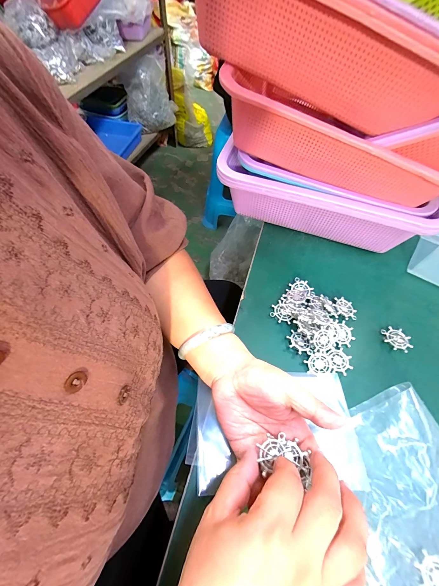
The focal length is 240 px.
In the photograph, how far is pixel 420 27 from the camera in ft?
0.564

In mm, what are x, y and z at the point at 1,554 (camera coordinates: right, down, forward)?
(-101, 121, 113)

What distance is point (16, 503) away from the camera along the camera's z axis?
0.121m

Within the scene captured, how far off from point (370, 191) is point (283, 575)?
0.361m

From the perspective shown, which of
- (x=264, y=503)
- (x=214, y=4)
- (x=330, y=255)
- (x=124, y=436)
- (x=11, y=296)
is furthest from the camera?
(x=330, y=255)

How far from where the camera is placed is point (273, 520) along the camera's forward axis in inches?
5.54

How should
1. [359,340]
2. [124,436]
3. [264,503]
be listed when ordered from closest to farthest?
[264,503] → [124,436] → [359,340]

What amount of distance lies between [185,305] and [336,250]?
10.16 inches

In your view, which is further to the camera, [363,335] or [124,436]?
[363,335]

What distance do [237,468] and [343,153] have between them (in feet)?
1.070

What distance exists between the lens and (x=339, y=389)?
264mm

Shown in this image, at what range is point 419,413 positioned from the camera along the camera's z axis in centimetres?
22.5

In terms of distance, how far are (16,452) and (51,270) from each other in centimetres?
9.5

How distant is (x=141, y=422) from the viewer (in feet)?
0.611

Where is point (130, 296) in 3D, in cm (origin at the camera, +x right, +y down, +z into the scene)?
(-7.1, 0.3, 19.3)

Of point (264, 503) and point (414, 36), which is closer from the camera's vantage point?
point (264, 503)

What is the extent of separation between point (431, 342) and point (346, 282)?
0.402ft

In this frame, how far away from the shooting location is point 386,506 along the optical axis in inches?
7.88

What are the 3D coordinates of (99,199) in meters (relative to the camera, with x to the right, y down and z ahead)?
(-0.088, -0.069, 0.178)

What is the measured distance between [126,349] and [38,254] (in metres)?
0.082

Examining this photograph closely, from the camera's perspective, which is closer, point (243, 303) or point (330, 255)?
point (243, 303)

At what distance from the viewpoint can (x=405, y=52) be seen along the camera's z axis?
0.627ft

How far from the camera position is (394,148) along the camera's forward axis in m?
0.252
